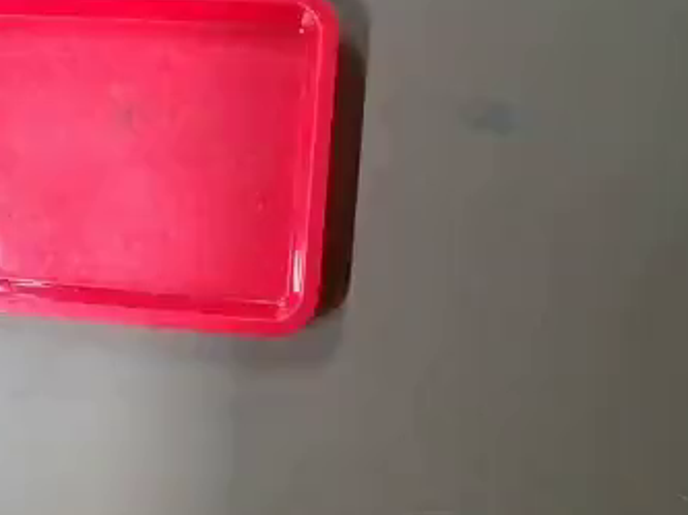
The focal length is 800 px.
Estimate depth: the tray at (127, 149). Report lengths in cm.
62.5

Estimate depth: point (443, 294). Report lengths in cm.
63.7

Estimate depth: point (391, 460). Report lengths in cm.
64.3

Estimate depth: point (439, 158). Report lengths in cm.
63.1

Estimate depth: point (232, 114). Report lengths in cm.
62.5

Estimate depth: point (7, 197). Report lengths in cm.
62.6

